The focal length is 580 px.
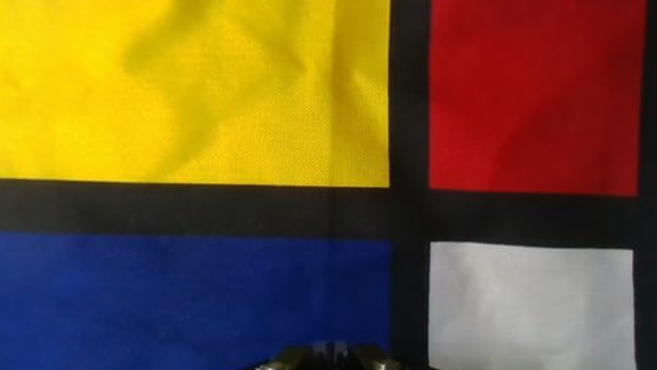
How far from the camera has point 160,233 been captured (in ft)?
0.97

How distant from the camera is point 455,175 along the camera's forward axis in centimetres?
29.3

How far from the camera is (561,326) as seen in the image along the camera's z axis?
29.4 cm

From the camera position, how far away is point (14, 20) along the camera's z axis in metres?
0.29

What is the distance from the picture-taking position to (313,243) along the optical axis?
295 mm

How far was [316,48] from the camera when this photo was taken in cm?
29.2

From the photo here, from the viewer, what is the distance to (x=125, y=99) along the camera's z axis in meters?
0.29

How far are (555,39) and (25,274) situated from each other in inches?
11.33

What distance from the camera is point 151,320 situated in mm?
297

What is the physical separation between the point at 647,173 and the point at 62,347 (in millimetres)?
305

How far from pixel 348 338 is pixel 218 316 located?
6.6 cm

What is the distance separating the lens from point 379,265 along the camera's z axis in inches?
11.61

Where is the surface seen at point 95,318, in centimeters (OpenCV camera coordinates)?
(-11.6, 6.7, 29.7)

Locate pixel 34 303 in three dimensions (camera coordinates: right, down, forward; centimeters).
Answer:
(-14.6, 5.9, 29.7)

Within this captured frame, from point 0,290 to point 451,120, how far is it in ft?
0.79

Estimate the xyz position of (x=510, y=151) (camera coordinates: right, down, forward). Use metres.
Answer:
(0.091, -0.017, 0.292)

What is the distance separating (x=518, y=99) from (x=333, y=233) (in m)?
0.11

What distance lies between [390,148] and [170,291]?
0.431ft
